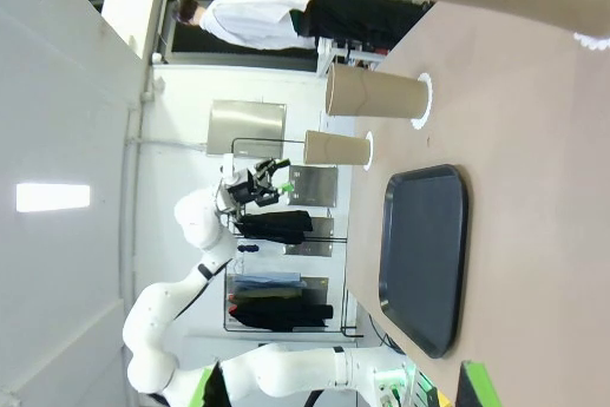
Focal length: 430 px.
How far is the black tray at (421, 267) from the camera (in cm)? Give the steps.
Actual span ~ 26.0 cm
Edges: (417, 343), (428, 169)
Span in the image = sqrt((428 - 417)**2 + (343 - 169)**2) = 174 px
Depth = focal length * actual span / span in the image = 430 * 26.0 / 174 = 64.3 cm
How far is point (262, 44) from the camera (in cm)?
243.9
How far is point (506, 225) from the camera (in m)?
0.424
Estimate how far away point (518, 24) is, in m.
0.386
